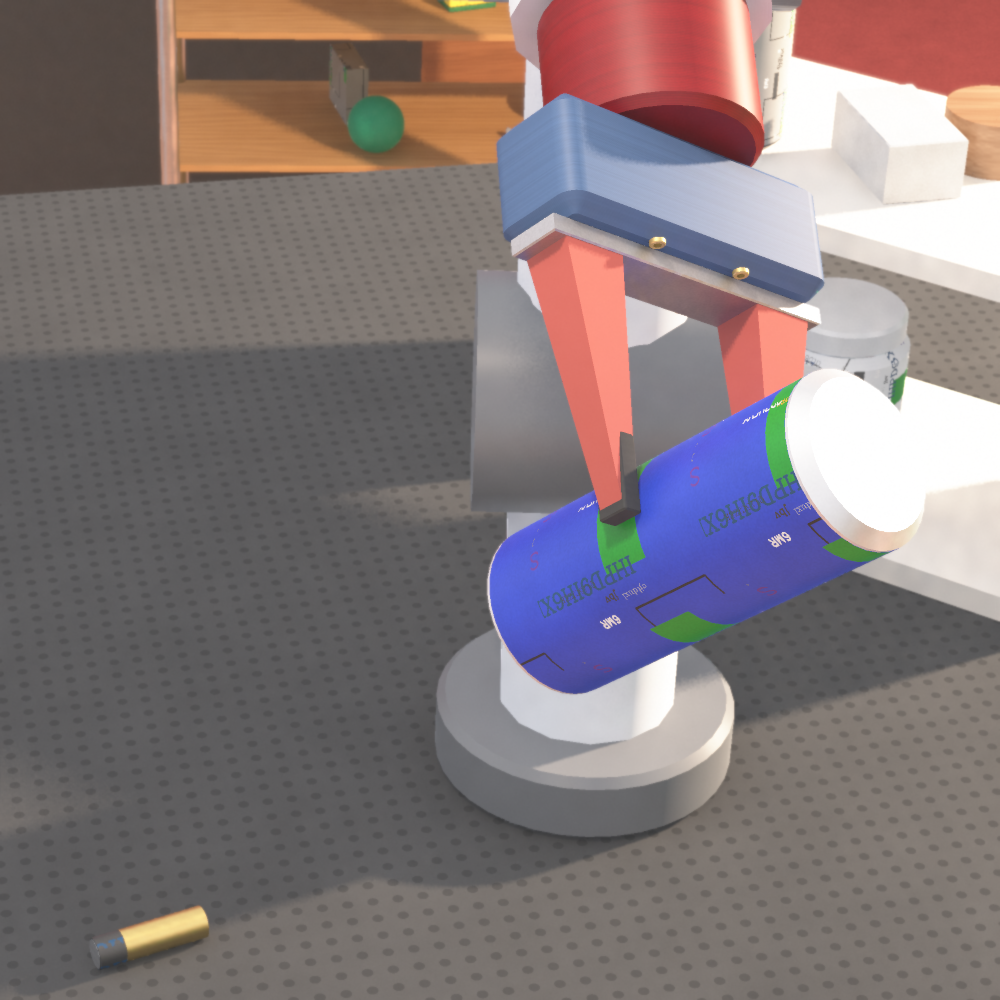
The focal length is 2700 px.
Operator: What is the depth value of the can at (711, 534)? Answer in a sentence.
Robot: From the lens, the can at (711, 534) is about 0.74 m away.
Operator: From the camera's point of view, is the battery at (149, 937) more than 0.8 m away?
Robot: Yes.
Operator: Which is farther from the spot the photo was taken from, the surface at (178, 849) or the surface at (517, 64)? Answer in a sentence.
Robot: Of the surface at (178, 849) and the surface at (517, 64), the more distant from the viewpoint is the surface at (517, 64).
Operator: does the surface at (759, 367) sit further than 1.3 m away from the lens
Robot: No.
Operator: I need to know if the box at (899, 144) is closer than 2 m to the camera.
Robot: Yes.
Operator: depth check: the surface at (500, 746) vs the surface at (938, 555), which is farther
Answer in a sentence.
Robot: Seen from the camera, of the surface at (500, 746) and the surface at (938, 555) the further one is the surface at (938, 555).
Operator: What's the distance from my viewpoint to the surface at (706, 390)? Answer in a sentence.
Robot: Looking through the camera, the surface at (706, 390) is about 1.15 m away.
